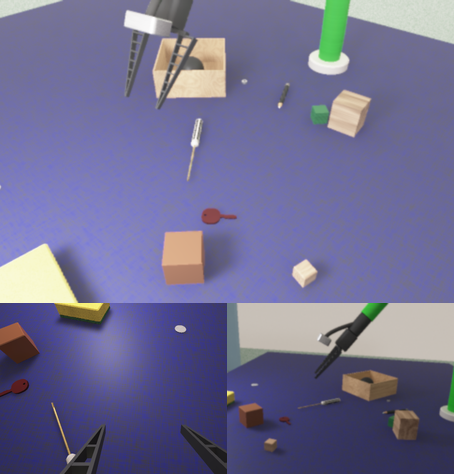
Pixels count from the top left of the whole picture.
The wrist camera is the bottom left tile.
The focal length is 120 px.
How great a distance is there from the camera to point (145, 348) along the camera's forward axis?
9.90 inches

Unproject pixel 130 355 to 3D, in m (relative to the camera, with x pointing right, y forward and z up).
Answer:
(0.035, 0.246, 0.066)

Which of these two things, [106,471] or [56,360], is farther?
[56,360]

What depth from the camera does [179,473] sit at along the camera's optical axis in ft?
0.494

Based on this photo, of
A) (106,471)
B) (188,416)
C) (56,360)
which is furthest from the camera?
(56,360)

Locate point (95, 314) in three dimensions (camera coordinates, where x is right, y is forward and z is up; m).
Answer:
(-0.038, 0.276, 0.163)

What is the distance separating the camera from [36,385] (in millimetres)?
229

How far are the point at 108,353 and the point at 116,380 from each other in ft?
0.215

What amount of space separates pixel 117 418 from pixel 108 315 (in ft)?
0.848

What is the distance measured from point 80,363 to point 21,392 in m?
0.110

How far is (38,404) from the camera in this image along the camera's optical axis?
0.696ft

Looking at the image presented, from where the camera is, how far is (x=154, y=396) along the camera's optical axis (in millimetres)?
201

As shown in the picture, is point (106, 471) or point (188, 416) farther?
point (188, 416)

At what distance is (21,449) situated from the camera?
182 mm

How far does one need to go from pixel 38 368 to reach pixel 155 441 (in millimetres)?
243

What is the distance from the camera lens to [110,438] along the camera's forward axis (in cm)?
17.8

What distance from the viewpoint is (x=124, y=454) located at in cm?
16.6
